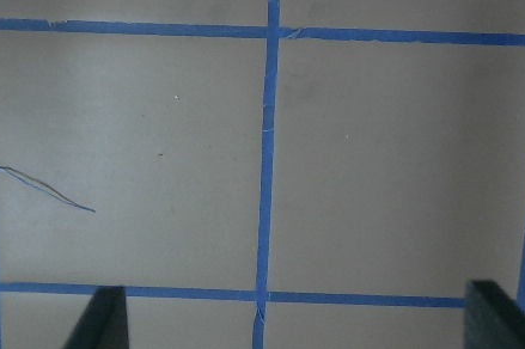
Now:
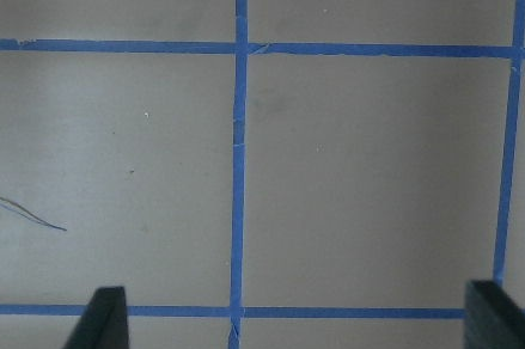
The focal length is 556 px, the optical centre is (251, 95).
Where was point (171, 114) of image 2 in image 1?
[201, 98]
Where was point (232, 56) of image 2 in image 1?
[263, 41]
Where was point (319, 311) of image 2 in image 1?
[345, 297]
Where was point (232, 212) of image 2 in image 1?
[260, 197]
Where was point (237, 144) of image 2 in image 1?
[266, 129]
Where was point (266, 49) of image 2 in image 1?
[298, 34]
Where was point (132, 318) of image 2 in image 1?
[157, 300]
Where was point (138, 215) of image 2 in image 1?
[166, 198]
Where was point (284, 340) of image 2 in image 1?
[309, 324]
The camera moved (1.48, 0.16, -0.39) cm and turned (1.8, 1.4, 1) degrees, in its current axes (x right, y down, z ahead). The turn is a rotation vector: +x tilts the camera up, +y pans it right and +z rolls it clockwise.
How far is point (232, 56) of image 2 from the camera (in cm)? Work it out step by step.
Same point in image 1: (263, 41)
Lens distortion: small
Corrected for the turn = (263, 41) rotated by (-1.8, -1.4, -1) degrees = (249, 59)
Parallax in x = 249 − 232 = 17 px
Pixels from centre = 249 − 251 = -2 px
Depth = (focal length × move right − pixels from centre × move ahead) / parallax = (556 × 1.48 − (-2) × (-0.39)) / 17 = (822.88 − 0.78) / 17 = 822.1 / 17 = 48.4 cm
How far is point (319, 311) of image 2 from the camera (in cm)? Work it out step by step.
Same point in image 1: (345, 297)
Lens distortion: small
Corrected for the turn = (345, 297) rotated by (-1.8, -1.4, -1) degrees = (336, 315)
Parallax in x = 336 − 319 = 17 px
Pixels from centre = 336 − 251 = 85 px
Depth = (focal length × move right − pixels from centre × move ahead) / parallax = (556 × 1.48 − 85 × (-0.39)) / 17 = (822.88 − (-33.15)) / 17 = 856.03 / 17 = 50.4 cm
